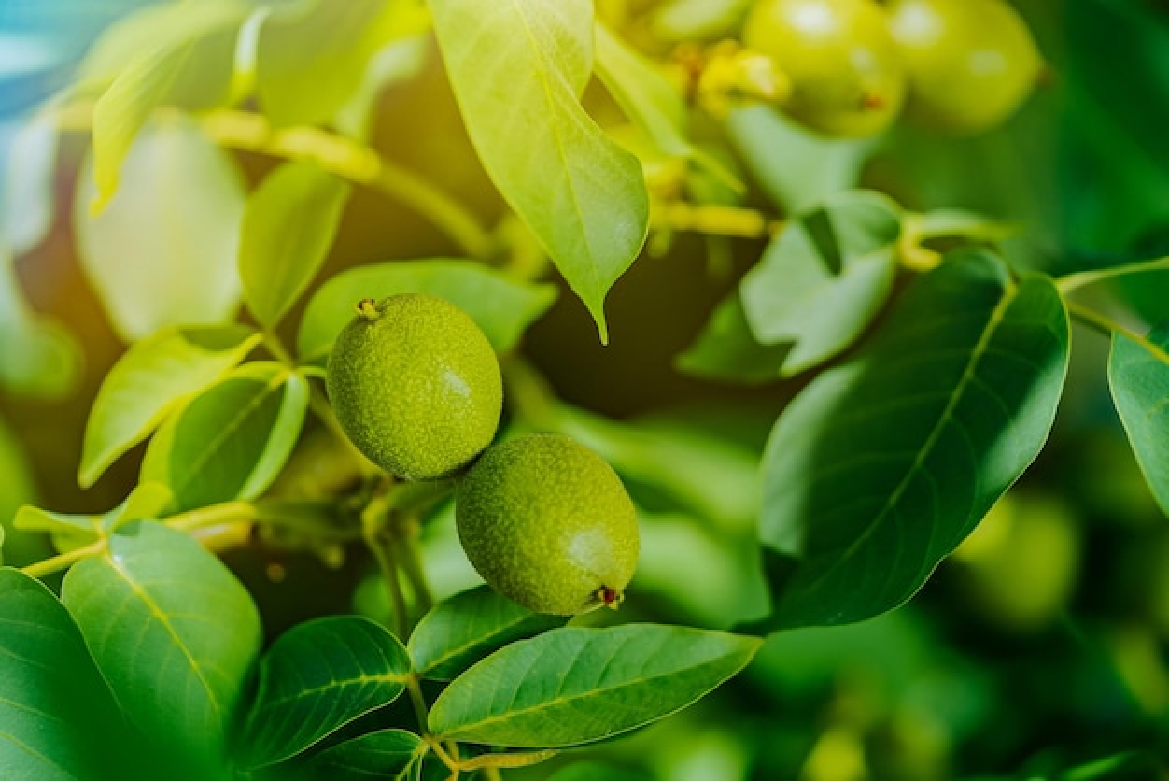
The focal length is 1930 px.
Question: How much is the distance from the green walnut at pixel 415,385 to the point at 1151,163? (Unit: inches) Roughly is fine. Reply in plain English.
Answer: Looks like 13 inches.

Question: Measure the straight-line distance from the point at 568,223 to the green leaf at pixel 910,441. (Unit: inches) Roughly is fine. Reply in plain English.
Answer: 4 inches or so.

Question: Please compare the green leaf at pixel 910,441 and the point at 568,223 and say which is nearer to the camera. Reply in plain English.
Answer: The point at 568,223 is the nearer one.

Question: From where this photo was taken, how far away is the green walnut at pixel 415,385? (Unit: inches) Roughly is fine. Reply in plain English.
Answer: I'd estimate 16 inches.

